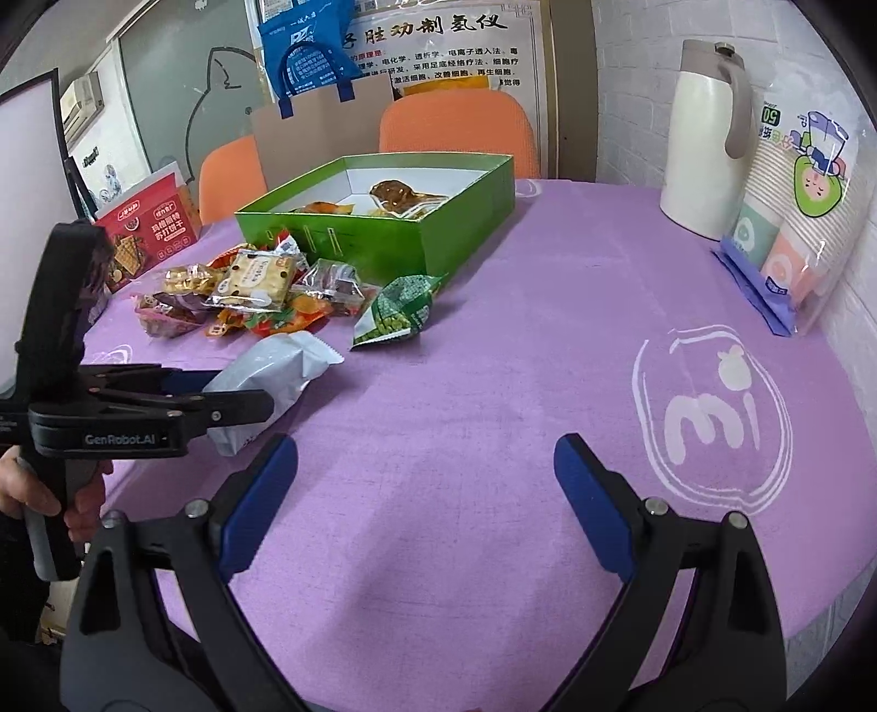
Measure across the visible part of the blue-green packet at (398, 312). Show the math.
Physical size ≈ 3.7 cm
Endpoints: (376, 296), (421, 330)
Size in pixels = √((421 − 376)² + (330 − 296)²) = 56 px
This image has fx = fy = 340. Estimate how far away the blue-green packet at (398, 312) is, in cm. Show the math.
Depth = focal length × physical size / size in pixels = 340 × 3.7 / 56 = 22.5 cm
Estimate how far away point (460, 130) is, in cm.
63.4
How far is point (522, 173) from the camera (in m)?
0.649
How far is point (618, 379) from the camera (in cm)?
18.1
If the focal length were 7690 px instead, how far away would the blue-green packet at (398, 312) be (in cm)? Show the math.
Depth = focal length × physical size / size in pixels = 7690 × 3.7 / 56 = 508.1 cm
